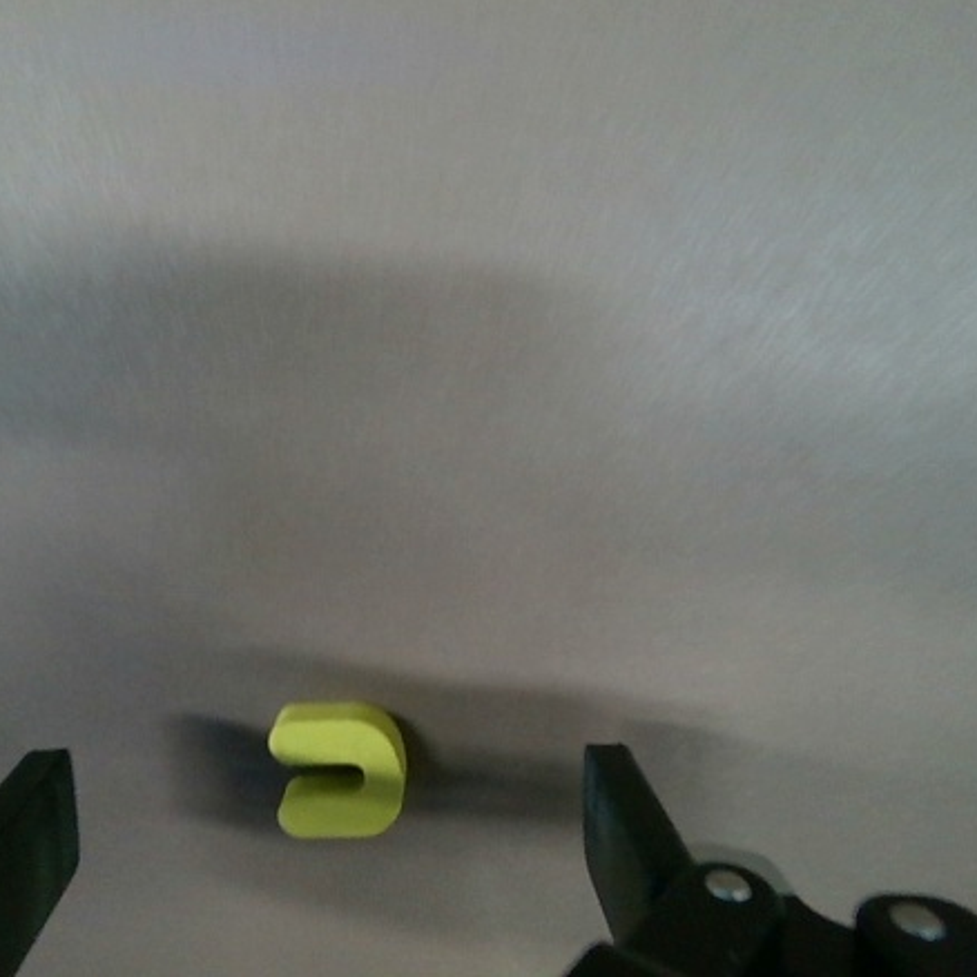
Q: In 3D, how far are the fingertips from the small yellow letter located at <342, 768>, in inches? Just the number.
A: 0.1
